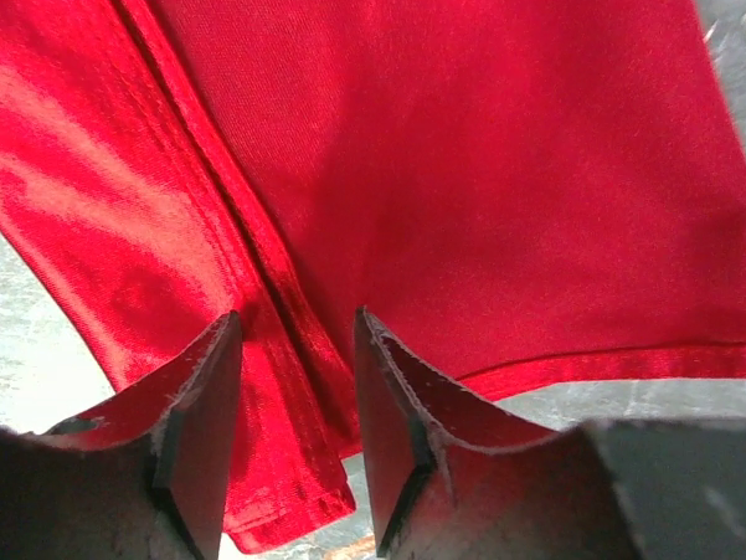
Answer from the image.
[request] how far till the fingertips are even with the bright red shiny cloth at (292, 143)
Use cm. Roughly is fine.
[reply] Approx. 3 cm.
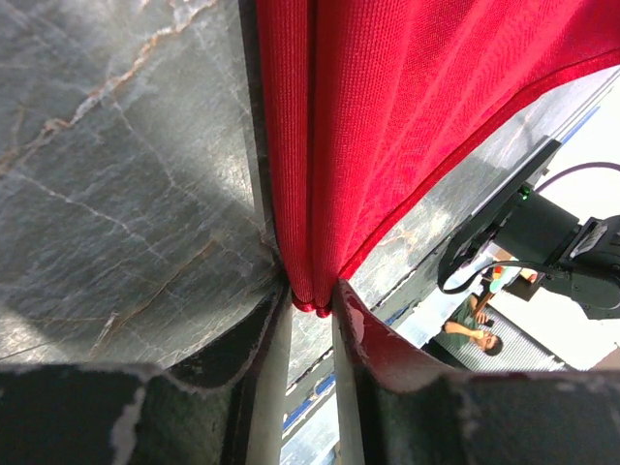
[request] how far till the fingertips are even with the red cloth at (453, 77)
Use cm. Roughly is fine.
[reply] Approx. 5 cm.
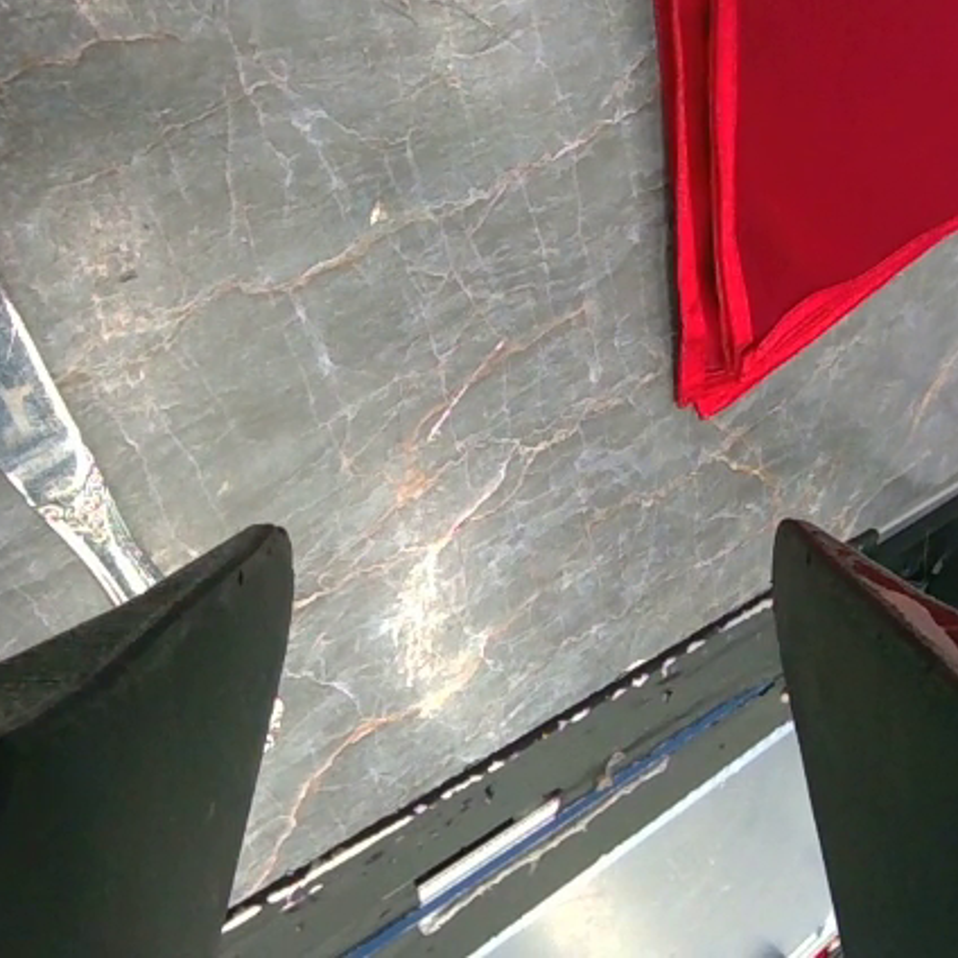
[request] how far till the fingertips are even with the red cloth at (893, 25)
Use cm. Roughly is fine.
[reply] Approx. 20 cm.
